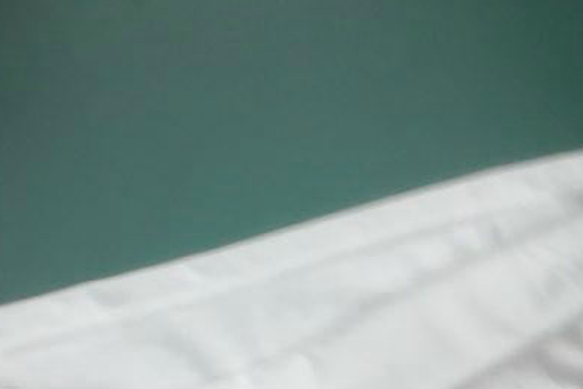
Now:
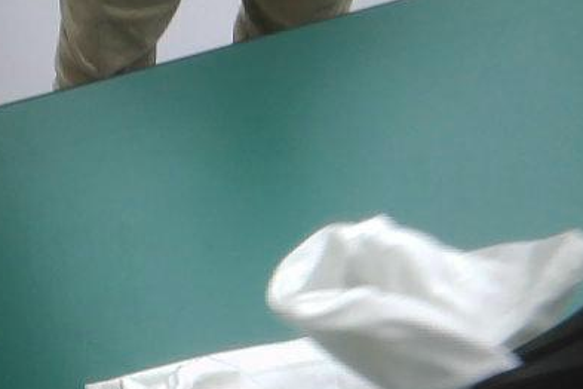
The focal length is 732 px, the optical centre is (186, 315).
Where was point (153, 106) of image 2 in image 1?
out of view
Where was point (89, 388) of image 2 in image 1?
out of view
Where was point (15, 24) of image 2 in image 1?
out of view
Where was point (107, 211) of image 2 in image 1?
out of view
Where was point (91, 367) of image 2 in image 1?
out of view
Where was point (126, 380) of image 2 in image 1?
out of view
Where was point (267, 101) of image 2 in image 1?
out of view
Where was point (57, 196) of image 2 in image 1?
out of view
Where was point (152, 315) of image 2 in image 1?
out of view
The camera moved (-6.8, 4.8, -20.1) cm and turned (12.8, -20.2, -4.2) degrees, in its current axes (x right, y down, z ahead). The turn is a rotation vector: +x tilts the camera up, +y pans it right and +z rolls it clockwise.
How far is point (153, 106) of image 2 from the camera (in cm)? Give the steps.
In image 1: out of view, so can't triangulate
Depth by eye: about 57.0 cm
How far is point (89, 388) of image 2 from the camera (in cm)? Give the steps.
In image 1: out of view, so can't triangulate
Depth by eye: about 47.4 cm
